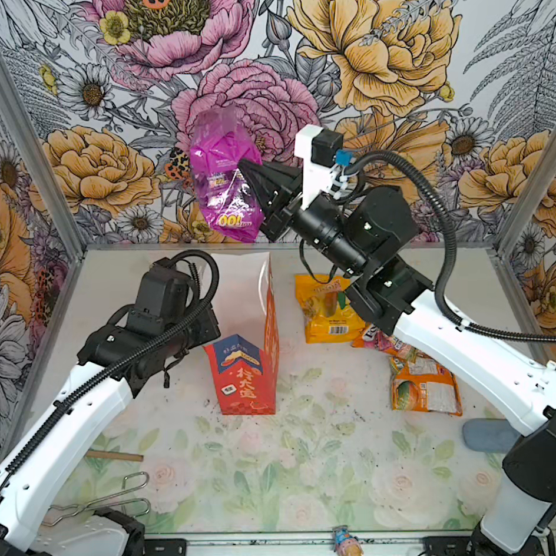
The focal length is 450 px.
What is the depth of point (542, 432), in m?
0.44
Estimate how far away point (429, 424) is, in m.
0.92
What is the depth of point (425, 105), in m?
0.97
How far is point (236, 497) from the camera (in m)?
0.83
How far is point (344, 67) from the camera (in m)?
0.91
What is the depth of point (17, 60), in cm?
89.1
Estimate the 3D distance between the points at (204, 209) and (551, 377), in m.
0.45
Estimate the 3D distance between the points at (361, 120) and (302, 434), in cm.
69.1
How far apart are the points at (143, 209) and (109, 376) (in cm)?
76.6
